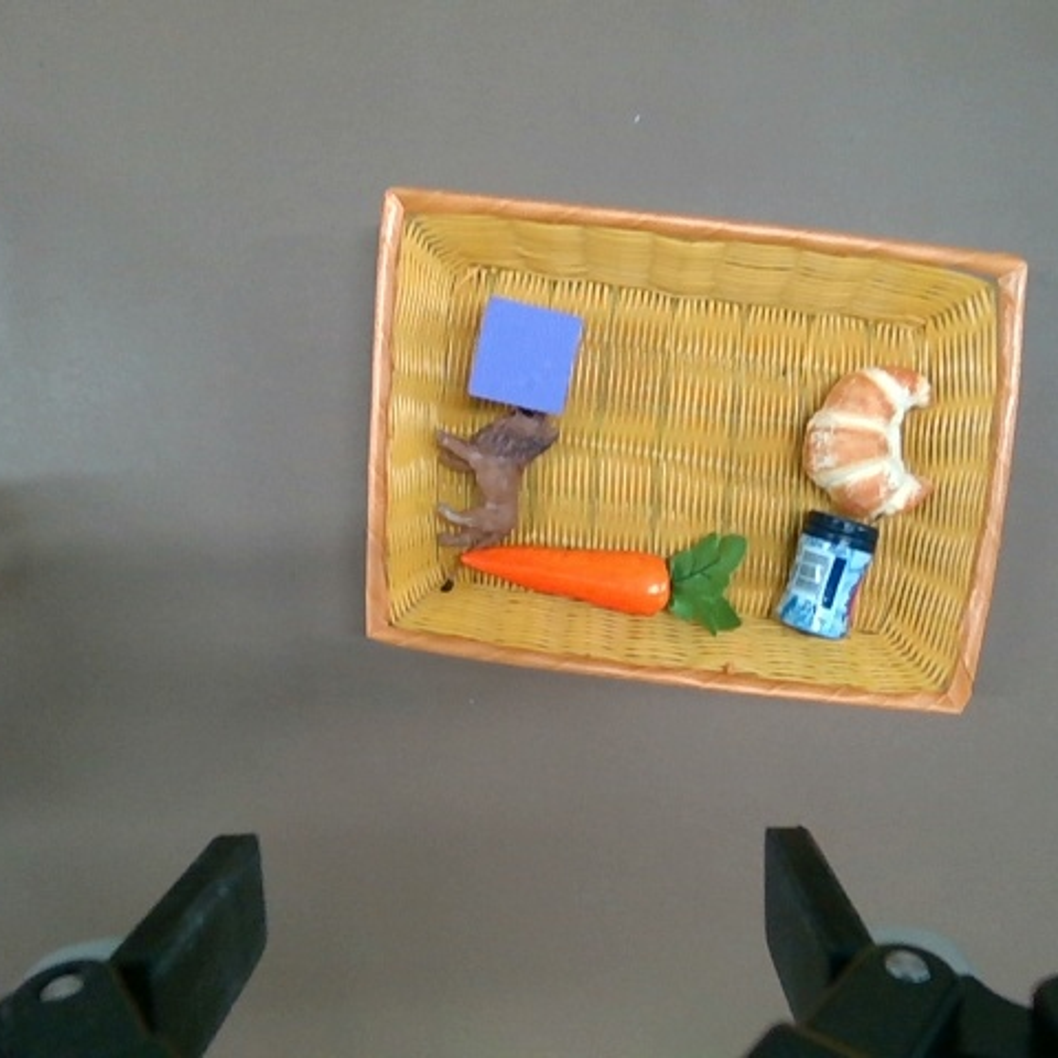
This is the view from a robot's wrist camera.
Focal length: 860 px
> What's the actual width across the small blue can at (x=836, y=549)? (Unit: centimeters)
4.2 cm.
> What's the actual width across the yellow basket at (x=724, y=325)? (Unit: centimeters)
39.3 cm.
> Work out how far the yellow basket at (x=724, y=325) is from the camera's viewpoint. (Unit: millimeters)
575 mm.
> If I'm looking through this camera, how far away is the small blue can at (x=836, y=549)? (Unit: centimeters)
54.9 cm.
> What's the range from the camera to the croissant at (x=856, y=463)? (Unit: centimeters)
54.0 cm.
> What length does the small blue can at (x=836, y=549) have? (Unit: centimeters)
7.7 cm.
